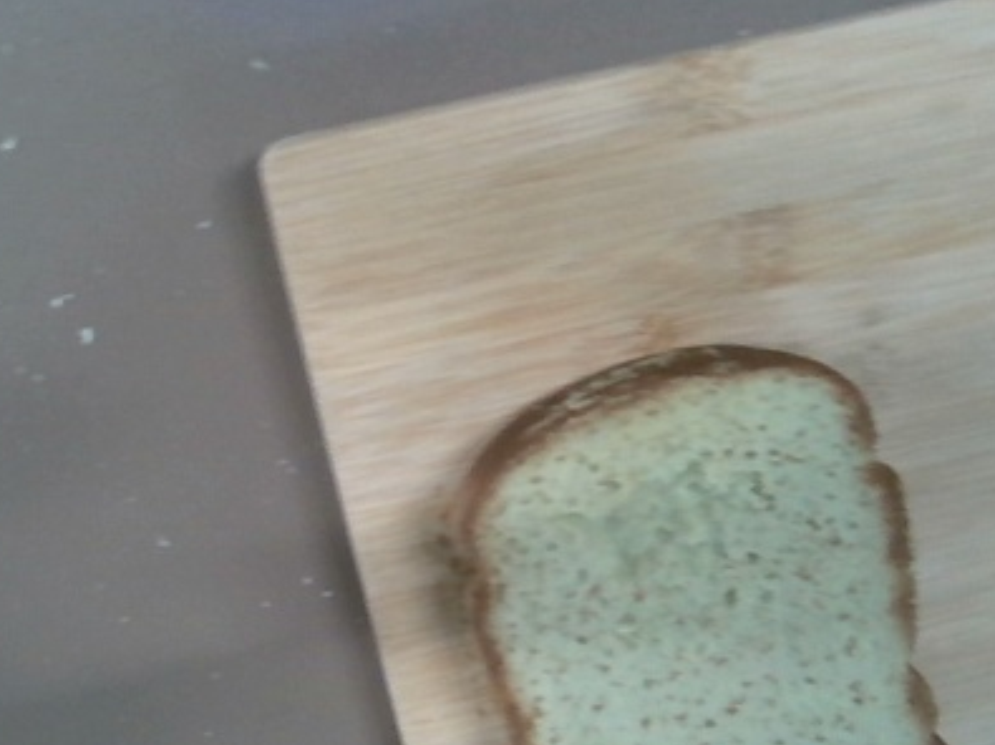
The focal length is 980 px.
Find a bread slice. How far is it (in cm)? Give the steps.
Position in the image: (683, 534)
Edge pixels: (495, 671), (905, 524)
Apparent span = √((905 − 495)² + (671 − 524)²) = 436 px
Actual span ≈ 10.6 cm
Distance from the camera = focal length × actual span ÷ apparent span = 980 × 10.6 ÷ 436 = 23.8 cm
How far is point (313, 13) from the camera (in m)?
0.209
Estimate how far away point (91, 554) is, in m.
0.249
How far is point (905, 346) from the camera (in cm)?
23.9
